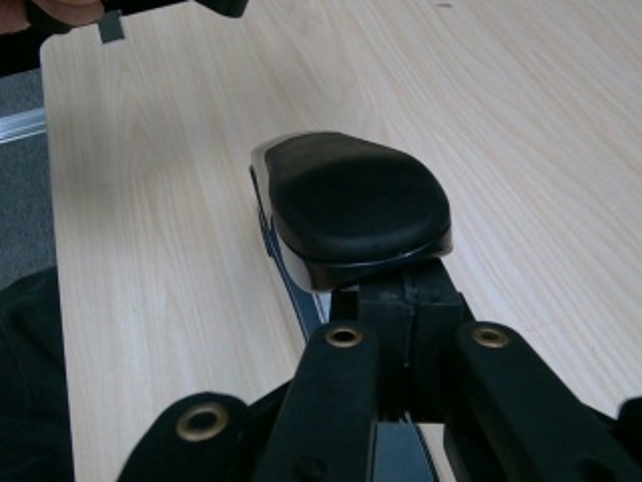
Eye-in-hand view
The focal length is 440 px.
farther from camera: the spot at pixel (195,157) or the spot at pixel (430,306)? the spot at pixel (195,157)
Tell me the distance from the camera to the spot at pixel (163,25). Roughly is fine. approximately 17 in
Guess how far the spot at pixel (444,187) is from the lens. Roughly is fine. approximately 13 in
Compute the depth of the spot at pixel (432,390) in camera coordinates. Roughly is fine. approximately 3 in
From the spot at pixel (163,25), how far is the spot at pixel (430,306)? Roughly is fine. approximately 18 in
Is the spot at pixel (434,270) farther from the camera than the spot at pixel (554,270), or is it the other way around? the spot at pixel (554,270)
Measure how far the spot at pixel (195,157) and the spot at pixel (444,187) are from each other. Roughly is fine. approximately 8 in
